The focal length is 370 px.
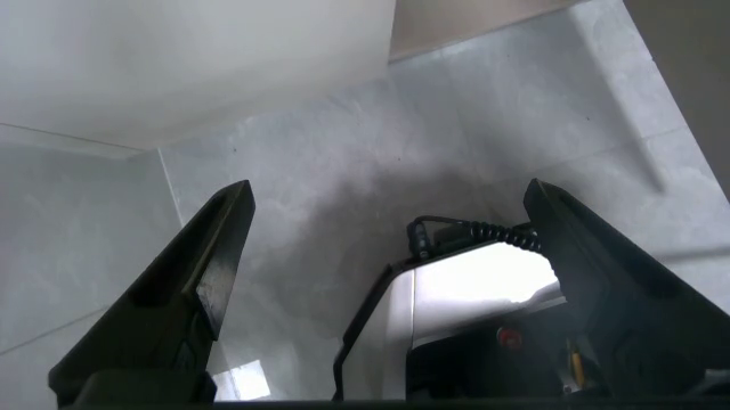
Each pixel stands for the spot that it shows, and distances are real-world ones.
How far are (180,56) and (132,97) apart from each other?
90 mm

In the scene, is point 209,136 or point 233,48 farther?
point 209,136

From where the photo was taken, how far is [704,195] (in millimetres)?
692

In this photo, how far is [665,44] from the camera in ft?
1.692

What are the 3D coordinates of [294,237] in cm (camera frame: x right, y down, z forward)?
(-12.4, 5.2, 67.1)

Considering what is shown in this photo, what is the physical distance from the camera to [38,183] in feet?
1.301

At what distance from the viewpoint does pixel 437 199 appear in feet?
2.216

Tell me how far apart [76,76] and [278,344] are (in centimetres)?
54.4

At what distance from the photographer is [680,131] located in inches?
26.49

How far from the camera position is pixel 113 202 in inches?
20.04

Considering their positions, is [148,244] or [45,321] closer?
[45,321]

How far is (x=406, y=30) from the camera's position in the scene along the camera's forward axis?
53.6 cm

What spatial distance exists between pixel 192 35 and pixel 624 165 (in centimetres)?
73.0

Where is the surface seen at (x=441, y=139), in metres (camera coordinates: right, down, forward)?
(0.142, -0.125, 0.667)

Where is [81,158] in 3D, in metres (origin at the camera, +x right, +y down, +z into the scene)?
(-0.361, -0.064, 0.470)

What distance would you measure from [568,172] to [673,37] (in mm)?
247

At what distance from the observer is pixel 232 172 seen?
657mm

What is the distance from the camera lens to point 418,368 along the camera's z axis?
18.69 inches

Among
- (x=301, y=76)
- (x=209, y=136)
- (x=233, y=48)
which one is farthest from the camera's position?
(x=209, y=136)

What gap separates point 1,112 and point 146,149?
0.837ft

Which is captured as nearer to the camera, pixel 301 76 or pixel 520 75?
pixel 301 76

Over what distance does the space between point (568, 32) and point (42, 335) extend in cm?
86.5

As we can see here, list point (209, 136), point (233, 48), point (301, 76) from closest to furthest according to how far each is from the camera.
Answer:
point (233, 48), point (301, 76), point (209, 136)
